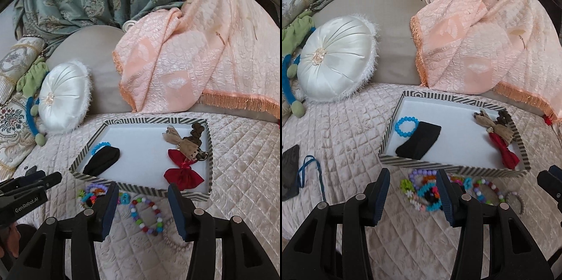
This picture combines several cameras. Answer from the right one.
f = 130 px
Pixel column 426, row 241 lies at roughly 16.2 cm from the camera.
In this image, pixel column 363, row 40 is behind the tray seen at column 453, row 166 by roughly 9.9 cm.
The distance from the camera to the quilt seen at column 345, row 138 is 29.0 cm.
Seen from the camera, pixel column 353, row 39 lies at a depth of 30.1 cm.
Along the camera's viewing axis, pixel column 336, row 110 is 36.1 cm out.
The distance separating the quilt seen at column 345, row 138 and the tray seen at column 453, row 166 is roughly 25.8 cm.
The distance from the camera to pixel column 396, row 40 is 39.4 cm.
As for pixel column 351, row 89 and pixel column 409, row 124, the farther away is pixel column 351, row 89.
